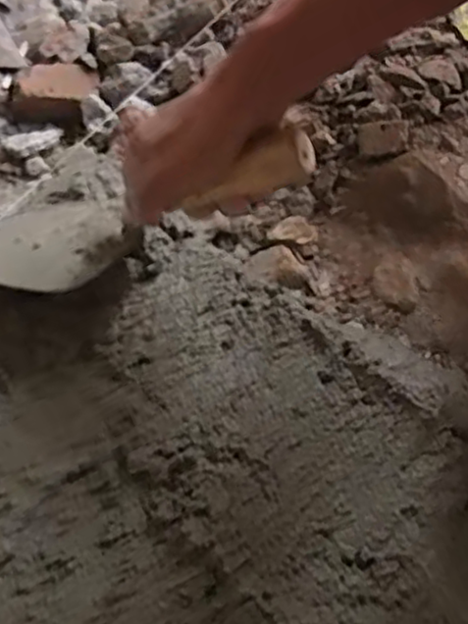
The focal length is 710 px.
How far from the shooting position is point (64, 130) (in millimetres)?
665

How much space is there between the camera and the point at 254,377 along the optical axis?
503 mm

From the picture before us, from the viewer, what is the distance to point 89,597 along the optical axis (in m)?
0.464

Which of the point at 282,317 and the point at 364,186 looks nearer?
the point at 282,317

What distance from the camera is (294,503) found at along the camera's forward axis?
471 millimetres

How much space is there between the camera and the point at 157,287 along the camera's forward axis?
53.4 cm

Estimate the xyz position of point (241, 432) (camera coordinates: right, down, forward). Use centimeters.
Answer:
(0.7, 7.4, 48.9)

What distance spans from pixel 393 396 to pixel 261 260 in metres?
0.159

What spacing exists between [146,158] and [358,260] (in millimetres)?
217

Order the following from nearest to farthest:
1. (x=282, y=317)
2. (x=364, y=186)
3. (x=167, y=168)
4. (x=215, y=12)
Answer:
(x=167, y=168) < (x=282, y=317) < (x=364, y=186) < (x=215, y=12)

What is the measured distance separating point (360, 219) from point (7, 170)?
32.5cm

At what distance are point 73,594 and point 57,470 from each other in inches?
2.74

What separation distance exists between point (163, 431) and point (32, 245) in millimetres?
163

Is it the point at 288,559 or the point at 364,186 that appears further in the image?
the point at 364,186

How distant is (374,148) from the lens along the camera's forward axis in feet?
1.954

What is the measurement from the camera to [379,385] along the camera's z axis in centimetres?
48.3

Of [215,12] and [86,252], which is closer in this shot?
[86,252]

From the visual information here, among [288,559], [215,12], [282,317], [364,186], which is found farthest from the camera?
[215,12]

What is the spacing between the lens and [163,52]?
67.3 centimetres

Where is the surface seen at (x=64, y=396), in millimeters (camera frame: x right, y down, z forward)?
(-112, 52, 507)

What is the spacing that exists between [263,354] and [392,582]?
0.157 metres

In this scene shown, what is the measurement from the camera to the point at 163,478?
18.89 inches

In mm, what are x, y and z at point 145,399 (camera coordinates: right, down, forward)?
(-58, 54, 505)
